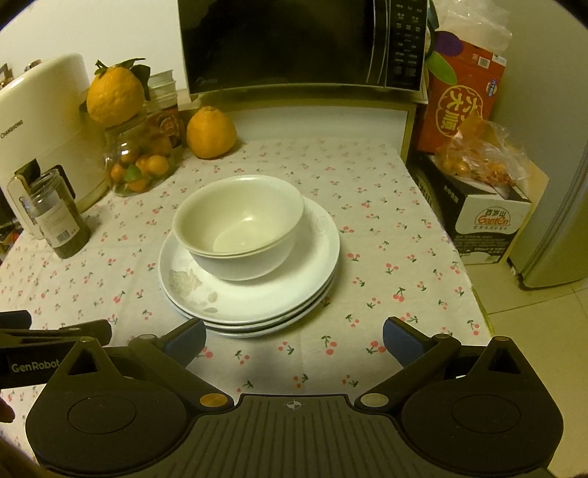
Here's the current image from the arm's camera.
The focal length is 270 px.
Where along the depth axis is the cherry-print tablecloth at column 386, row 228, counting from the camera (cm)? 32.6 cm
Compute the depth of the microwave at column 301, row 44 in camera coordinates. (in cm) 36.2 cm
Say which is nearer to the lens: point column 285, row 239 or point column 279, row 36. point column 285, row 239
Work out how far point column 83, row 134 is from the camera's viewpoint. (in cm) 32.2 cm
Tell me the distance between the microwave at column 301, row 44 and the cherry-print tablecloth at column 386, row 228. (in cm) 33.7 cm
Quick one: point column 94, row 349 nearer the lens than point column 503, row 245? yep
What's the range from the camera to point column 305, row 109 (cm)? 49.5 cm
